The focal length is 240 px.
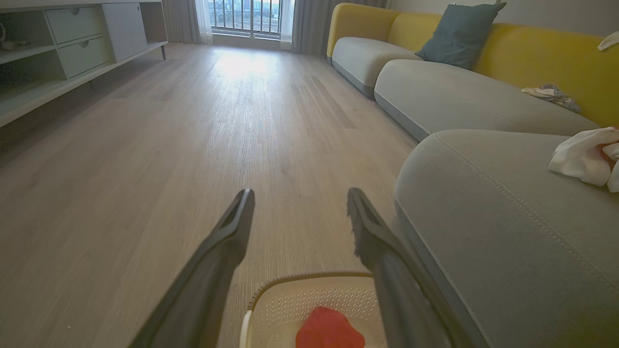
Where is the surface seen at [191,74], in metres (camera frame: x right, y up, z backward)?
(-0.947, 0.753, -1.921)

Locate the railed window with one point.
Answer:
[244, 12]

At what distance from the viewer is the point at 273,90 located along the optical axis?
1.799 meters

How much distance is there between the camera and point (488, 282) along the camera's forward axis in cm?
41.5

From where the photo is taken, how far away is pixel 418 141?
1.357 m

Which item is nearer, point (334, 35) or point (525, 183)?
point (525, 183)

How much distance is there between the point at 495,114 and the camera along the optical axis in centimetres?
85.7

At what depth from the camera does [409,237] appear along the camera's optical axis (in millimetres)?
688

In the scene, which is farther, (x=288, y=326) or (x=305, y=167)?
(x=305, y=167)

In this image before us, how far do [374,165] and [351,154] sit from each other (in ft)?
0.386

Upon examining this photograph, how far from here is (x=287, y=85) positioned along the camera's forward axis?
1.947 meters

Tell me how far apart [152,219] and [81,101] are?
1147 mm

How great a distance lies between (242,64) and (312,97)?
3.383 feet

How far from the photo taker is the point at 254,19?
10.559 ft

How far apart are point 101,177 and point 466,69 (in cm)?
200.6

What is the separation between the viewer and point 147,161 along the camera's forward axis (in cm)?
91.9

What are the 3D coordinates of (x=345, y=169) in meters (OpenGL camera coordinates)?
(0.161, -0.011, -1.032)

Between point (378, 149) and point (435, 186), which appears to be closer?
point (435, 186)
